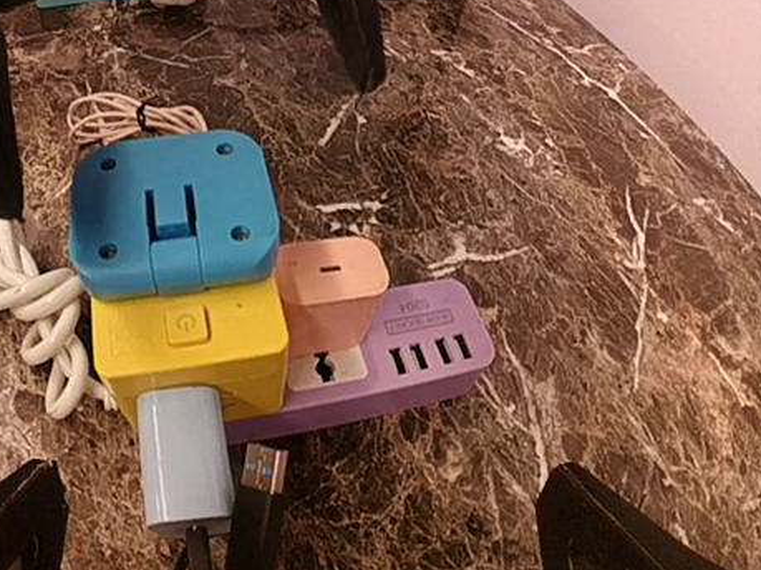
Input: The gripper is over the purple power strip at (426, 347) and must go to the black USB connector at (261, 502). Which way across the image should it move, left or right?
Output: Left
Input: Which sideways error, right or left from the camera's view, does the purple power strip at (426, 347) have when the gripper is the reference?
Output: Right
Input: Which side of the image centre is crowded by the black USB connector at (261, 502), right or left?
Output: Left
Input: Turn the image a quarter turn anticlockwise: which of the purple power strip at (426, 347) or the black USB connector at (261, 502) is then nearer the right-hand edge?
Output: The black USB connector
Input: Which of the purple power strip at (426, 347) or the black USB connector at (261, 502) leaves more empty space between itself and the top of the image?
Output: The black USB connector
